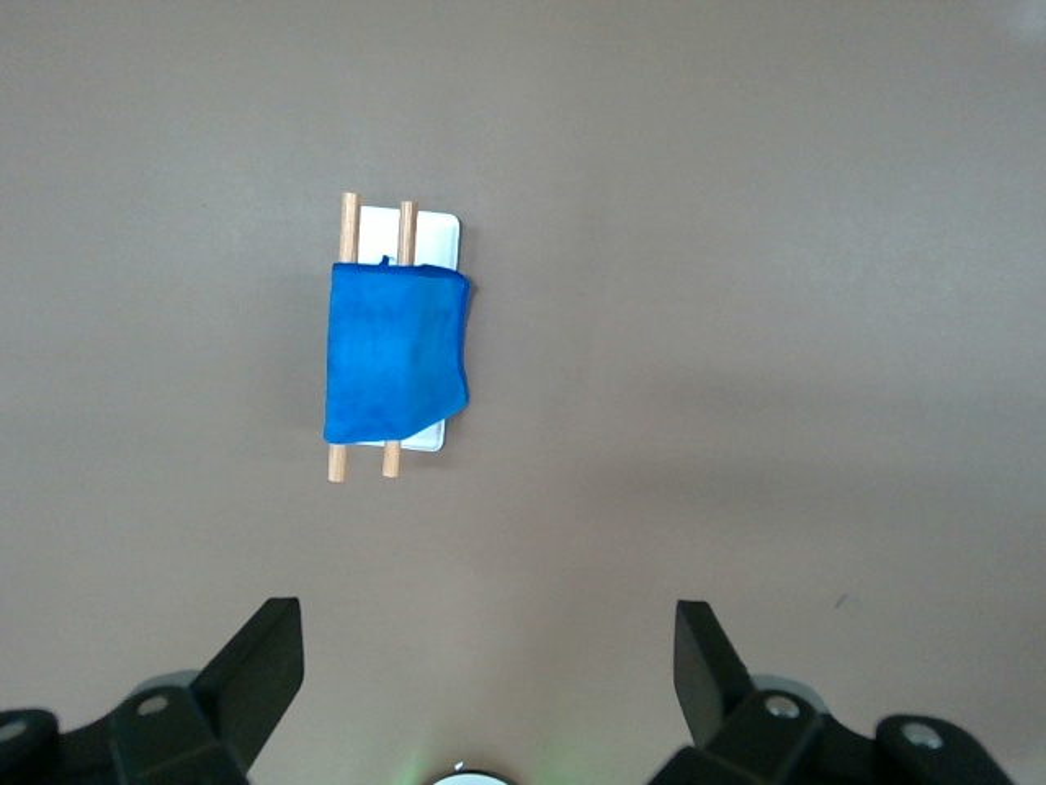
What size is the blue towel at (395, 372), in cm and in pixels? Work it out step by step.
Physical size ≈ 14.8 cm
Endpoints: (395, 438), (397, 266)
Size in pixels = √((397 - 395)² + (438 - 266)²) = 172 px
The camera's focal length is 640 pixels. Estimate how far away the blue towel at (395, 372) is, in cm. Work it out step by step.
Depth = focal length · physical size / size in pixels = 640 · 14.8 / 172 = 55.1 cm
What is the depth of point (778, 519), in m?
0.676
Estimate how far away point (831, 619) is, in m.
0.693
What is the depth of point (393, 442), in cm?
57.1
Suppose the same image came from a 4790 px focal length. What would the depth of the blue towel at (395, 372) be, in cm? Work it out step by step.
Depth = focal length · physical size / size in pixels = 4790 · 14.8 / 172 = 412.2 cm
